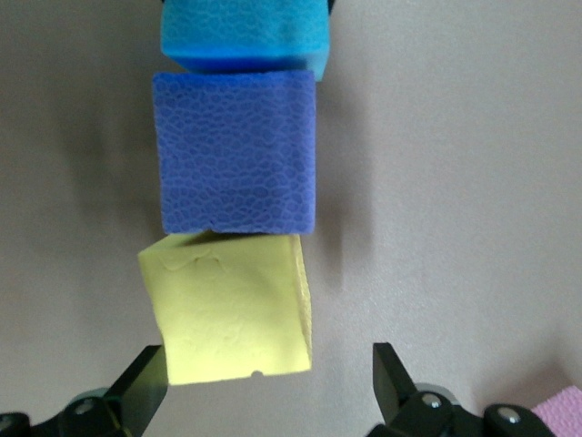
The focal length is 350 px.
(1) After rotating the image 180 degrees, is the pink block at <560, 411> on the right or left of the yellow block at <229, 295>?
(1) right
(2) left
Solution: 2
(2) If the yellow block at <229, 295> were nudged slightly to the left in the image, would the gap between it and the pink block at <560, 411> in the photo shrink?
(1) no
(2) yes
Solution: 1
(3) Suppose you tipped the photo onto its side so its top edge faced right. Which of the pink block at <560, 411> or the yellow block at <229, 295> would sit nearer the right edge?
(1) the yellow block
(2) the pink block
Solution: 1
